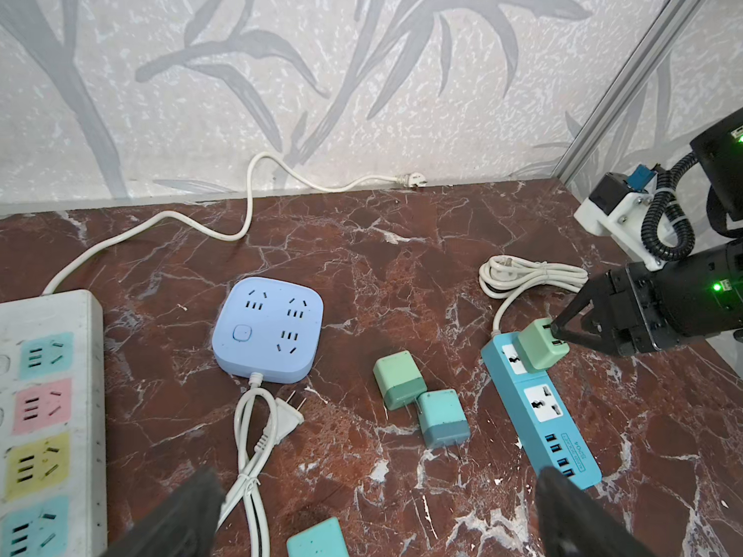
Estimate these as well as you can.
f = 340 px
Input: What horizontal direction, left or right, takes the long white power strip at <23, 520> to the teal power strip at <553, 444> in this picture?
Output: right
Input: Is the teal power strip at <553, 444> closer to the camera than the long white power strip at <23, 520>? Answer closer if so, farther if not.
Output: farther
